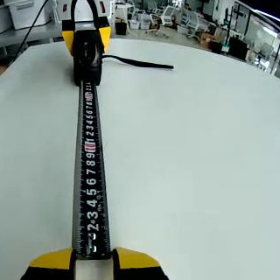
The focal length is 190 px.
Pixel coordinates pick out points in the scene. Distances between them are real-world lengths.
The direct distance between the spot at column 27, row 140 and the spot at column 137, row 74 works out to 239 mm.
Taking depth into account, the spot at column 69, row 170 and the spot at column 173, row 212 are 104 mm apart.
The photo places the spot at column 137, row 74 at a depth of 343 mm.
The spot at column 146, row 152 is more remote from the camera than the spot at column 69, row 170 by 34 mm.
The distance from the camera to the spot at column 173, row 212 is 153 mm.
